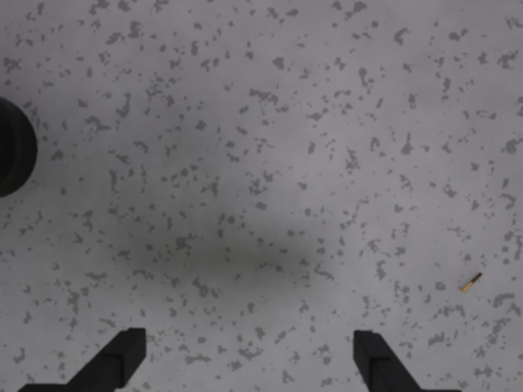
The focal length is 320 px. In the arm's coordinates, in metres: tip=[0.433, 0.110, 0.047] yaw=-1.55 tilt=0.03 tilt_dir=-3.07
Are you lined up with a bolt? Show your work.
Bolt: at (471, 283)
Where the gripper would land: (256, 274)
Offset right in the image ≈ 0.180 m
Offset up in the image ≈ -0.005 m
Image right, in the arm's axes = (cos(yaw), sin(yaw)) = (cos(-1.55), sin(-1.55)) = (0.021, -1.000)
Image up, in the arm's axes = (-sin(yaw), cos(yaw)) = (1.000, 0.021)
Move = offset right · image right + offset up · image up = 0.180 · (0.021, -1.000) + (-0.005) · (1.000, 0.021) = (-0.001, -0.180) m
Target = tip + move = (0.433, 0.110) + (-0.001, -0.180) = (0.432, -0.070) m
Length of the move = √((-0.001)² + (-0.180)²) = 0.180 m
Lined up (within 0.02 m)? 0.180 ≥ 0.02, so no
